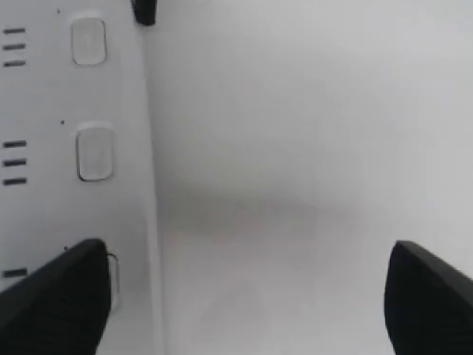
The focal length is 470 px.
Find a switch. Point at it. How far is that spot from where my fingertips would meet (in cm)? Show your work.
Where the fingertips would meet: at (248, 295), depth ≈ 12.0 cm
Switch: at (89, 50), depth ≈ 16.8 cm
Forward = object depth − fingertip depth = 16.8 − 12.0 = 4.8 cm
Right of the fingertips ≈ -5.6 cm
Down from the fingertips ≈ -7.4 cm
Straight-line distance = √(forward² + right² + down²) = √(4.8² + (-5.6)² + (-7.4)²) = 10.4 cm
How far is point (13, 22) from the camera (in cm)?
17.0
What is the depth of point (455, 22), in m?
0.20
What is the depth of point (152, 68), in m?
0.19
